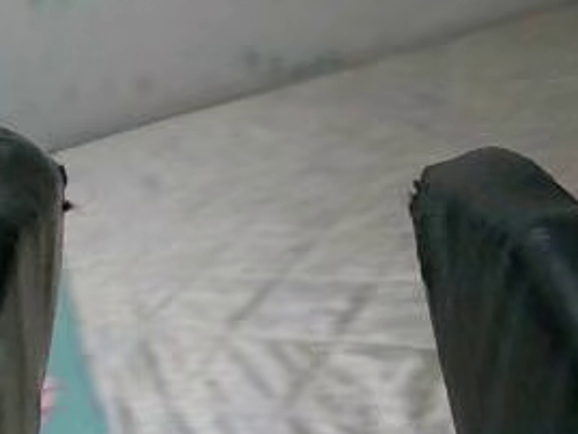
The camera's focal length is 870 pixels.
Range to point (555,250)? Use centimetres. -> Approximately 7.7 cm
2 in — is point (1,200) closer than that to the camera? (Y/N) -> N
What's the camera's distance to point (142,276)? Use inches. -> Approximately 34.9 in
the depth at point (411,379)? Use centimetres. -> Approximately 64.9 cm
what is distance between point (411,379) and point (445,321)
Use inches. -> Approximately 22.1 in
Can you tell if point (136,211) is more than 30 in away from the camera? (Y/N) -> Y
